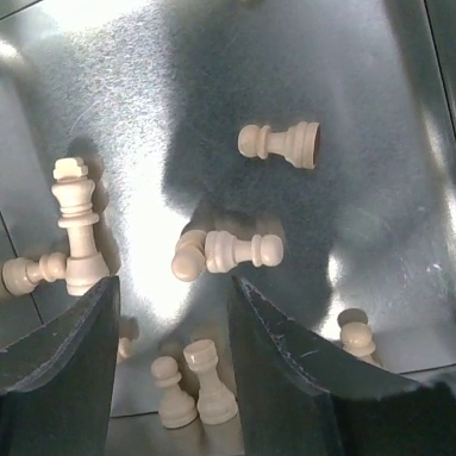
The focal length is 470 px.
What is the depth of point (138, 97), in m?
0.18
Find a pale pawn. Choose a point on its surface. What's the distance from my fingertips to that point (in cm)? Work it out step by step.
Where the fingertips would meet: pixel (172, 285), depth ≈ 14.9 cm
Pale pawn: pixel (177, 411), depth ≈ 19.3 cm
Ahead = object depth - fingertip depth = 19.3 - 14.9 = 4.4 cm
Right of the fingertips ≈ 0.2 cm
Down from the fingertips ≈ 5.7 cm
Total distance = sqrt(ahead^2 + right^2 + down^2) = sqrt(4.4^2 + 0.2^2 + 5.7^2) = 7.2 cm
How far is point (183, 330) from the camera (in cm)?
19.9
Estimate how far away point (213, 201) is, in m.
0.18
